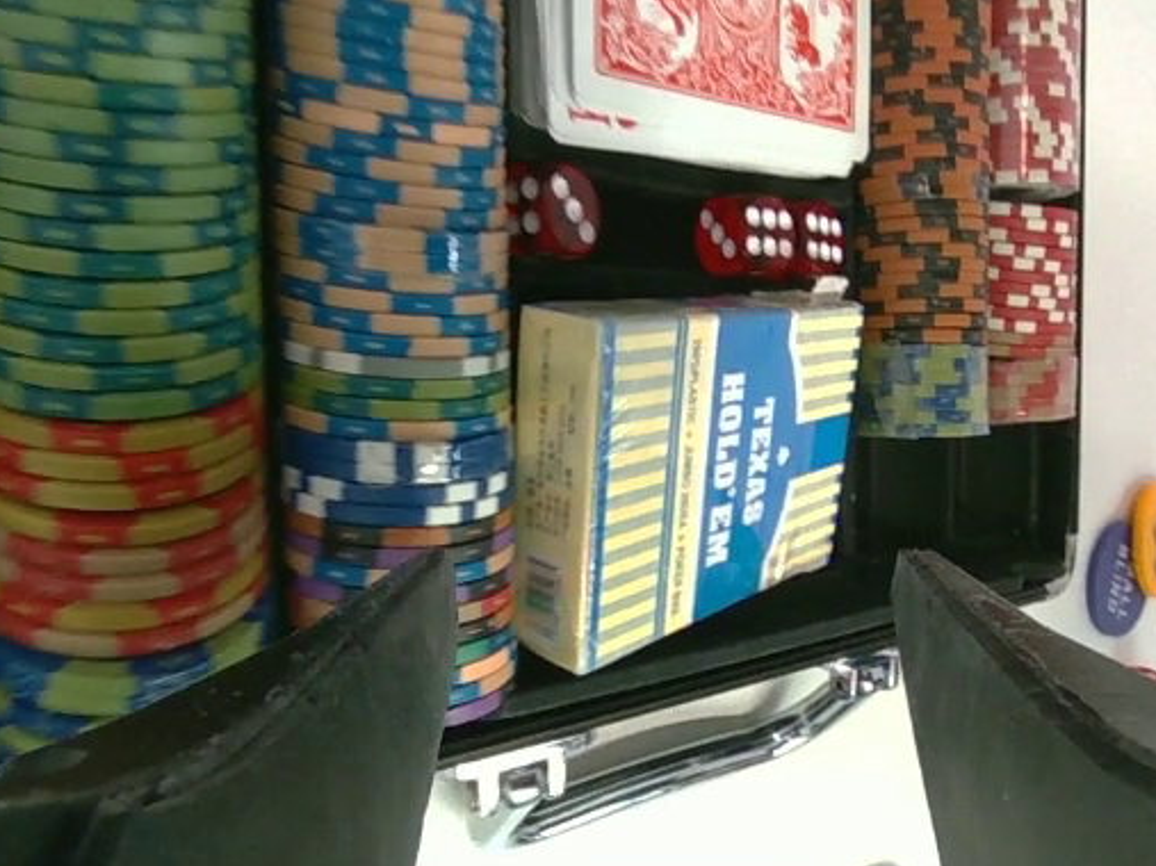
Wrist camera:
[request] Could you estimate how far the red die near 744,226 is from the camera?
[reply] around 0.225 m
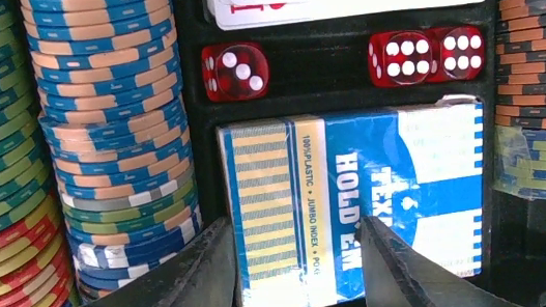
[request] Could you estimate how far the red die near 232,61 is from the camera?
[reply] around 0.136 m
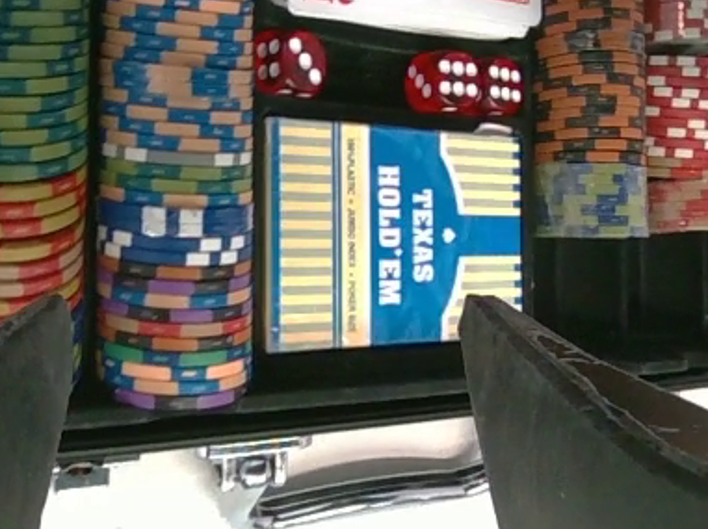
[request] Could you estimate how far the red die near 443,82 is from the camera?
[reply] around 0.246 m
